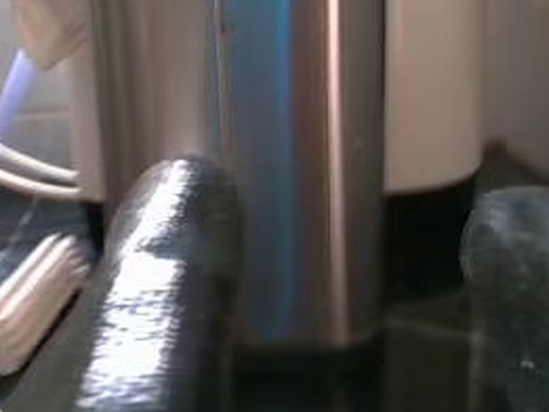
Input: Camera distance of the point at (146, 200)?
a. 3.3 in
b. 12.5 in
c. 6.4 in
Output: a.
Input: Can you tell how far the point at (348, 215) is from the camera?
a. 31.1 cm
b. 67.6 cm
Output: a.
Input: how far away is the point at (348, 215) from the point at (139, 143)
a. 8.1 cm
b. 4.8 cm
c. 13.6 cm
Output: a.
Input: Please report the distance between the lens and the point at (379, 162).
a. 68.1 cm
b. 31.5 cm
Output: b.
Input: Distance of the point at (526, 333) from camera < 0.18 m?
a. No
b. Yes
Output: b.
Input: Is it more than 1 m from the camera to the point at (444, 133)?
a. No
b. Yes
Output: a.
